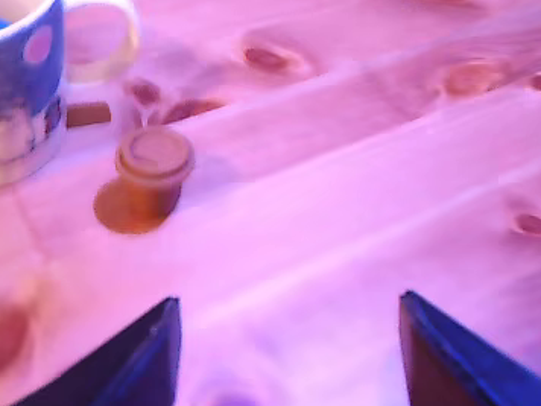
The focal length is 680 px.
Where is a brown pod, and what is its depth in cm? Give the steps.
Position in the image: (155, 157)
Edges: (132, 209), (168, 128)
Size in the image = √((168 − 132)² + (209 − 128)²) = 89 px
Real size ≈ 3.6 cm
Depth = focal length × real size / size in the image = 680 × 3.6 / 89 = 27.5 cm
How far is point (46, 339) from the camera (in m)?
0.242
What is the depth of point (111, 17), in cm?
36.4
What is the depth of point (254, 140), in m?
0.317
